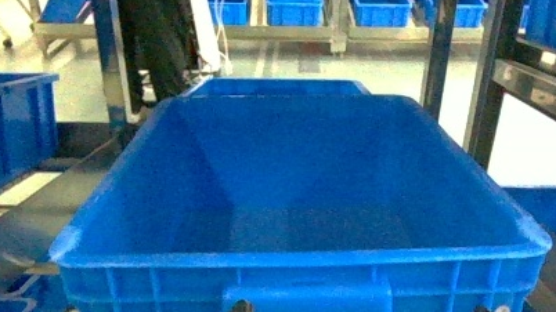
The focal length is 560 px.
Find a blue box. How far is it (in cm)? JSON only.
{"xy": [310, 207], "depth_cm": 77.7}
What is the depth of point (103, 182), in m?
0.462
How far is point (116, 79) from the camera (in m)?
1.099
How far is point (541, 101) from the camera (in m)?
0.900
